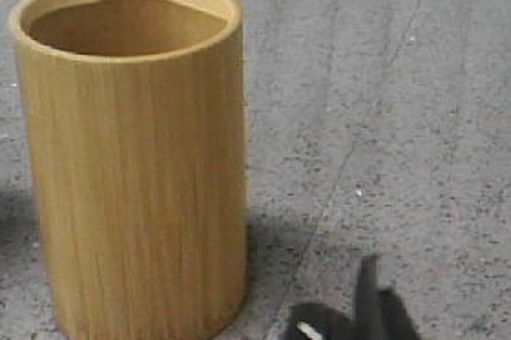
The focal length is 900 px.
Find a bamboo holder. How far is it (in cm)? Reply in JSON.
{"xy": [128, 59], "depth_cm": 29.2}
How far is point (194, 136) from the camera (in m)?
0.316
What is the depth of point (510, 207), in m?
0.453
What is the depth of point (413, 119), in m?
0.531
